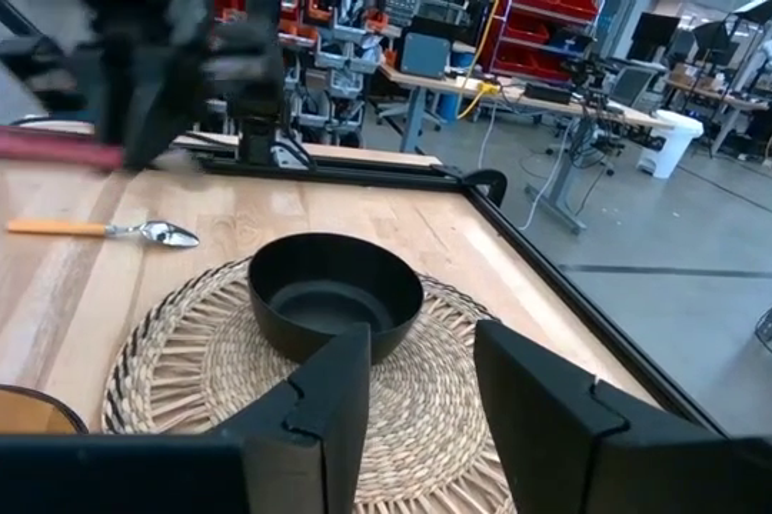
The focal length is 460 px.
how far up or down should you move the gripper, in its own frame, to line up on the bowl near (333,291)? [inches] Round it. down by 6 in
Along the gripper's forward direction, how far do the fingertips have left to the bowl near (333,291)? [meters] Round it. 0.36 m
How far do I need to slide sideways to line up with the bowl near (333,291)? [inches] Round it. left by 2 in
